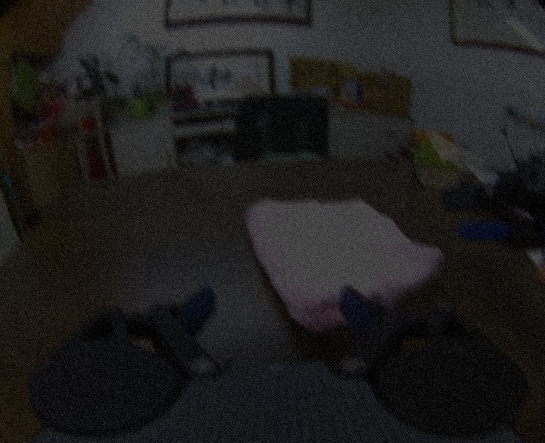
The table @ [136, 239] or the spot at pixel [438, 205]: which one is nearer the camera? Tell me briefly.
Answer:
The nearer one is the table @ [136, 239].
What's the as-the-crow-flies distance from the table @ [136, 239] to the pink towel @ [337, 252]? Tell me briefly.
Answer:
Straight line: 24.6 cm.
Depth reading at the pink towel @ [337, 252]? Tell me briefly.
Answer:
I'd say 23.2 cm.
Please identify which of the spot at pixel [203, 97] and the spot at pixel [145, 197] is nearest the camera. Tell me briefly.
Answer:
The spot at pixel [145, 197] is closer.
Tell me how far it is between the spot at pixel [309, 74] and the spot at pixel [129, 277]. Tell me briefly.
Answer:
Just about 207.2 cm.
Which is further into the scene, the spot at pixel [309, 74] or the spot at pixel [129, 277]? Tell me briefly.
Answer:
The spot at pixel [309, 74], by depth.
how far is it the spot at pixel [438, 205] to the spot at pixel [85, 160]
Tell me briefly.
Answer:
Close to 177.2 cm.
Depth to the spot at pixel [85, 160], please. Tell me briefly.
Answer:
Depth: 122.4 cm.
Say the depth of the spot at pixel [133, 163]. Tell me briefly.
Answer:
The camera is 135.6 cm from the spot at pixel [133, 163].
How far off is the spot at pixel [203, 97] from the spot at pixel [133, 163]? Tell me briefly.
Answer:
Estimated: 78.1 cm.
